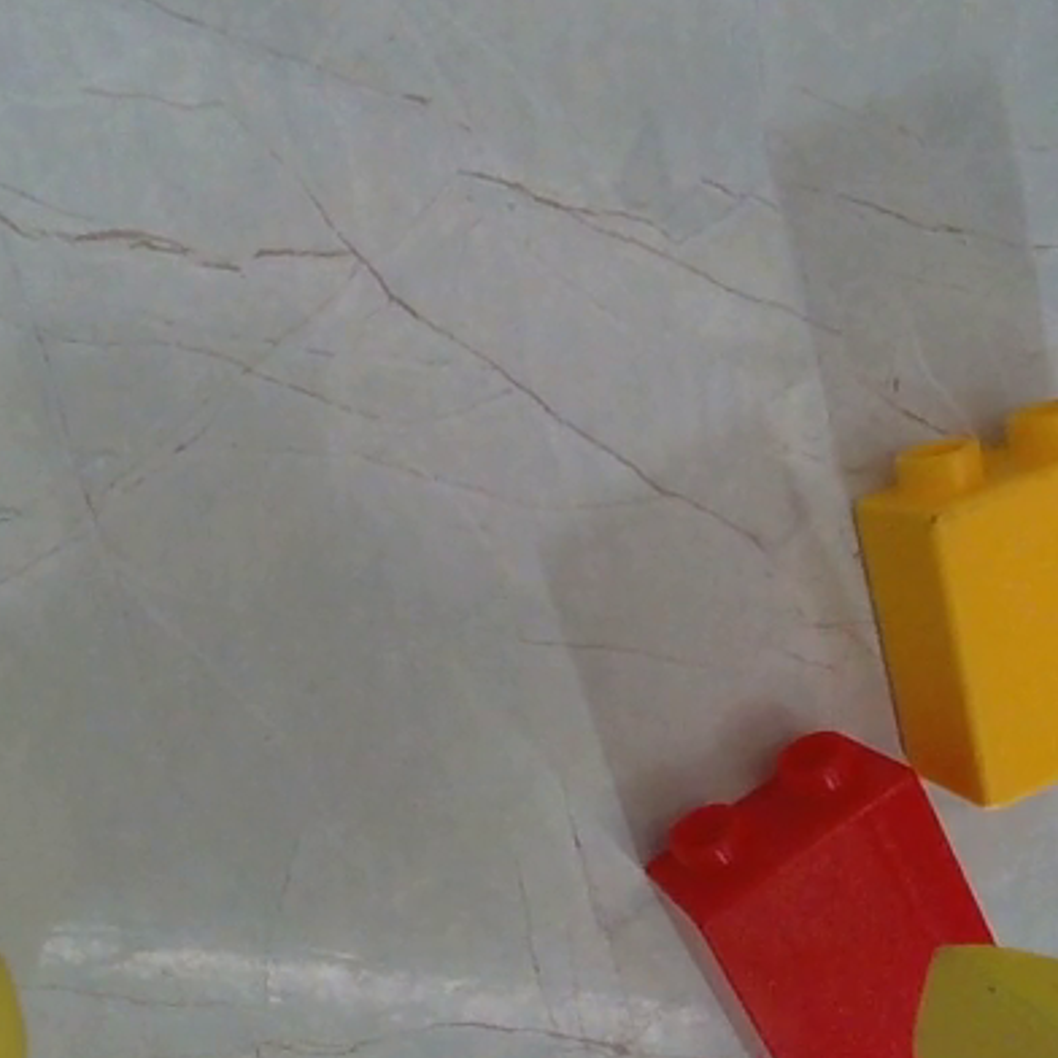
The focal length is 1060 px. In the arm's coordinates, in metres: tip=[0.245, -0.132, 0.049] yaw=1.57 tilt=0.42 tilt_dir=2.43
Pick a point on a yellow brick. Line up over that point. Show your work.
Yellow brick: pixel (1018, 560)
Where the gripper would land: (386, 868)
Gap right in the image ≈ 0.070 m
Gap up in the image ≈ 0.036 m
Image right, in the arm's axes = (cos(yaw), sin(yaw)) = (cos(1.57), sin(1.57)) = (0.001, 1.000)
Image up, in the arm's axes = (-sin(yaw), cos(yaw)) = (-1.000, 0.001)
Move = gap right × image right + gap up × image up = 0.070 × (0.001, 1.000) + 0.036 × (-1.000, 0.001) = (-0.036, 0.070) m
Target = tip + move = (0.245, -0.132) + (-0.036, 0.070) = (0.209, -0.062) m
Distance to move = √((-0.036)² + 0.070²) = 0.079 m
Lined up already (within 0.02 m)? 0.079 ≥ 0.02, so no
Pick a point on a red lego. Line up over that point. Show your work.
Red lego: pixel (819, 886)
Where the gripper would land: (386, 868)
Gap right in the image ≈ 0.047 m
Gap up in the image ≈ -0.001 m
Image right, in the arm's axes = (cos(yaw), sin(yaw)) = (cos(1.57), sin(1.57)) = (0.001, 1.000)
Image up, in the arm's axes = (-sin(yaw), cos(yaw)) = (-1.000, 0.001)
Move = gap right × image right + gap up × image up = 0.047 × (0.001, 1.000) + (-0.001) × (-1.000, 0.001) = (0.001, 0.047) m
Target = tip + move = (0.245, -0.132) + (0.001, 0.047) = (0.246, -0.085) m
Distance to move = √(0.001² + 0.047²) = 0.047 m
Lined up already (within 0.02 m)? 0.047 ≥ 0.02, so no
